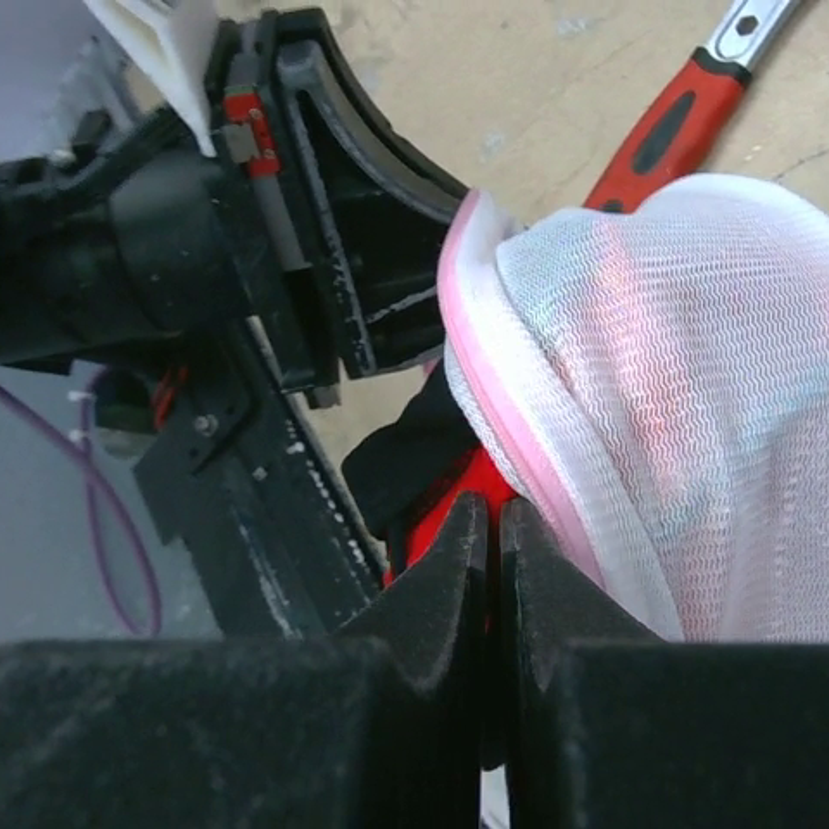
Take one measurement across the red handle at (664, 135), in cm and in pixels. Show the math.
Actual size ~ 3.3 cm
Opposite edges: (641, 119), (702, 162)
Size in pixels = sqrt((702 - 641)**2 + (162 - 119)**2) = 75 px
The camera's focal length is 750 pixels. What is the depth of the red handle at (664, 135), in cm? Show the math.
Depth = focal length * actual size / size in pixels = 750 * 3.3 / 75 = 33.0 cm
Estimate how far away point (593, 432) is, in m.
0.124
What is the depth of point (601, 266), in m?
0.138
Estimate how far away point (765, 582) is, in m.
0.134
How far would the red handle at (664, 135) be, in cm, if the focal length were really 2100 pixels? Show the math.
Depth = focal length * actual size / size in pixels = 2100 * 3.3 / 75 = 92.4 cm
